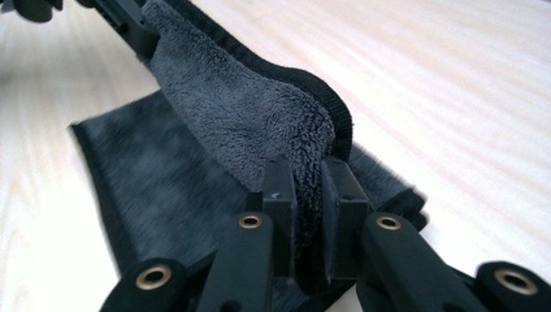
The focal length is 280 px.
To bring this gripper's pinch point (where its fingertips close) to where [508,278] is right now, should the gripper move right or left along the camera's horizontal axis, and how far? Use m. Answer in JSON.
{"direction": "right", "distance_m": 0.036}

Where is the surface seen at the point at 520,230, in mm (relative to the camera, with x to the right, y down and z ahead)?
(139, 42, 159)

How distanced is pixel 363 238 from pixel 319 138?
0.04 meters

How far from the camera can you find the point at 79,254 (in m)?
0.16

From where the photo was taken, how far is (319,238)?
0.09 meters

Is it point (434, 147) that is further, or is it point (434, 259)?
point (434, 147)

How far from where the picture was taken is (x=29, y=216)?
0.18m

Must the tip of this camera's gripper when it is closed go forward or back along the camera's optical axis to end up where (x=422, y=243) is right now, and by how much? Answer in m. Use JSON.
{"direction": "back", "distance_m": 0.053}

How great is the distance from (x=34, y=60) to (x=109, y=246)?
25.8 cm

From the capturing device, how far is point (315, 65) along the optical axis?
263 mm

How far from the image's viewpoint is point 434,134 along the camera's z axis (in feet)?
0.67

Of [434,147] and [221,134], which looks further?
[434,147]

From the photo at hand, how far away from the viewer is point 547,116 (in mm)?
210

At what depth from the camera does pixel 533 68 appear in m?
0.24

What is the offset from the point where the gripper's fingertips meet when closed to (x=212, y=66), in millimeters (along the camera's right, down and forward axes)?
(-40, -50, 27)

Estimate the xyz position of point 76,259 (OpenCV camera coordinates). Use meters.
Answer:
(-0.115, 0.060, 0.163)

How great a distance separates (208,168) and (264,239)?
140mm

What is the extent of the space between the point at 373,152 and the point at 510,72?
0.521 ft

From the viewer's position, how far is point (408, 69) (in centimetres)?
25.2

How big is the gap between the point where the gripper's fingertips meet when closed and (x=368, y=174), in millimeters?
83

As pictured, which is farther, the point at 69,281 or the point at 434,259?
the point at 69,281

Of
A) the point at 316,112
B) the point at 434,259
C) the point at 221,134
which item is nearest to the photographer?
the point at 434,259

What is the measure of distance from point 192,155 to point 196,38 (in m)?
0.09

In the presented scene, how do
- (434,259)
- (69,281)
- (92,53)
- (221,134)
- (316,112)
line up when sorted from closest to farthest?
(434,259) → (316,112) → (221,134) → (69,281) → (92,53)

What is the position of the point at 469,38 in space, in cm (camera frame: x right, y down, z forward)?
(19.2, -11.6, 27.7)

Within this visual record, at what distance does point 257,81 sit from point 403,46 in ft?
0.71

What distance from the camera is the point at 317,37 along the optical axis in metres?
0.29
